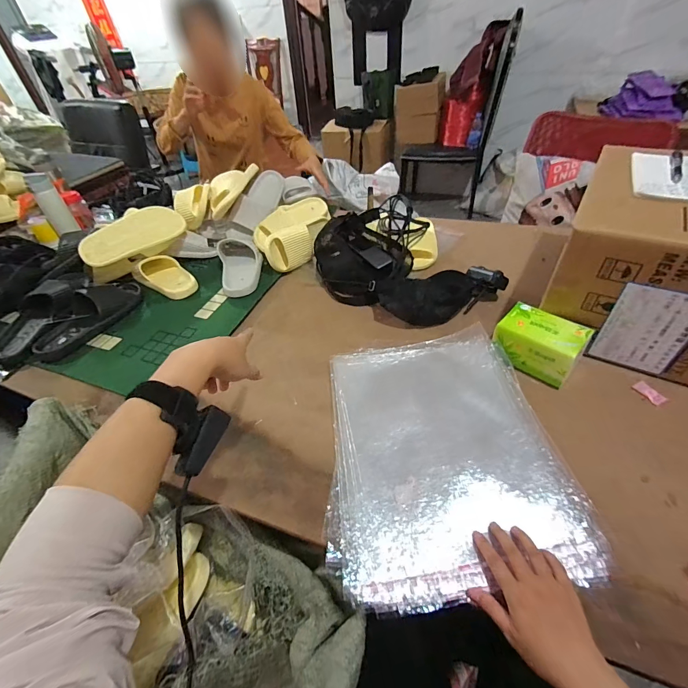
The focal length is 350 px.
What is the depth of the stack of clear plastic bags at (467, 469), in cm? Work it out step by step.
Edges: (469, 327), (467, 600)
Physical span ~ 42.5 cm
Span in pixels = sqrt((469 - 467)**2 + (600 - 327)**2) = 273 px
Depth = focal length * physical span / span in pixels = 350 * 42.5 / 273 = 54.5 cm
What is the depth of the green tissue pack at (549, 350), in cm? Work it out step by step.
Edges: (498, 323), (576, 361)
Physical span ~ 15.9 cm
Span in pixels = sqrt((576 - 498)**2 + (361 - 323)**2) = 87 px
Depth = focal length * physical span / span in pixels = 350 * 15.9 / 87 = 64.0 cm
